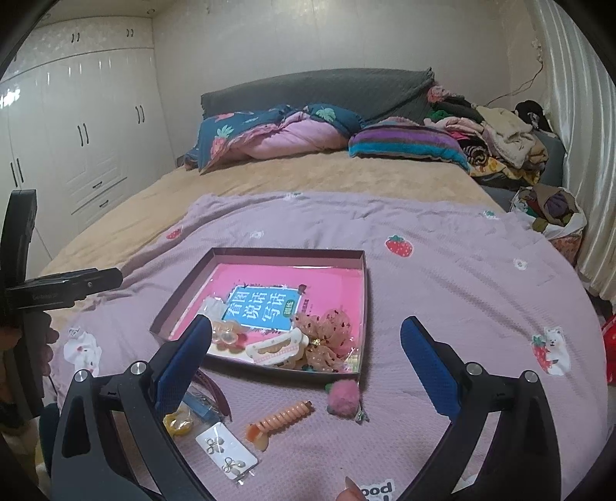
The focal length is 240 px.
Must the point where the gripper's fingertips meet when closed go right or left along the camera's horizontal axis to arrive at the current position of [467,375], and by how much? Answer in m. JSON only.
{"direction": "right", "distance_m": 0.055}

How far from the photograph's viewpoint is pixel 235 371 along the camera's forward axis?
266mm

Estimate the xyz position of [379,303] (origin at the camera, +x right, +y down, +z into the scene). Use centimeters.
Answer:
(10.9, 7.5, 33.7)

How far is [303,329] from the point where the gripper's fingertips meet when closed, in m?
0.167

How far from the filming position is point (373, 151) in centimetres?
105.0

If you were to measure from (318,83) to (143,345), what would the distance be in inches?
83.26

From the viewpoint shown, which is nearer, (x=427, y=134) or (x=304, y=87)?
(x=427, y=134)

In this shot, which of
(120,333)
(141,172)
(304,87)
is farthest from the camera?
(141,172)

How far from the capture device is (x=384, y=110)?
5.215ft

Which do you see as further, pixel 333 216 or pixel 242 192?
pixel 242 192

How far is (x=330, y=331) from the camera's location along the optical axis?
269 millimetres

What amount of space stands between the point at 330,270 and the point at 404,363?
0.693 ft

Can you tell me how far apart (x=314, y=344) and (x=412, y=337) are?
19.0cm

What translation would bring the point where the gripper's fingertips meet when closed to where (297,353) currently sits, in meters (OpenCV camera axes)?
(-0.012, 0.076, 0.121)

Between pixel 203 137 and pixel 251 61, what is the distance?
124.4 centimetres

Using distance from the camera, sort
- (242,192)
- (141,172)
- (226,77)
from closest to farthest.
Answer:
(242,192) → (226,77) → (141,172)

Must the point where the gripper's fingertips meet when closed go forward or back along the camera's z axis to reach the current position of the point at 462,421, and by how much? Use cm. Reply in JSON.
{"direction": "back", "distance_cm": 8.5}

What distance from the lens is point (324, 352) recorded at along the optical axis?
0.251m

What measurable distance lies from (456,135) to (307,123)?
0.945 metres

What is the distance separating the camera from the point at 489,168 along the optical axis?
3.678ft

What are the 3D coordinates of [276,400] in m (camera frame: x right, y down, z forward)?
(-0.034, 0.169, 0.231)

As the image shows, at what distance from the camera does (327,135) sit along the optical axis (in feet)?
3.880

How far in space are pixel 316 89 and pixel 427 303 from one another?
1989 mm

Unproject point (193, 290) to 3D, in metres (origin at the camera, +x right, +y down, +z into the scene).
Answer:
(-0.207, 0.068, 0.397)

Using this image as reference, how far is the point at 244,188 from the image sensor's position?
88.1 centimetres

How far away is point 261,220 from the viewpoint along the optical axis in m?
0.589
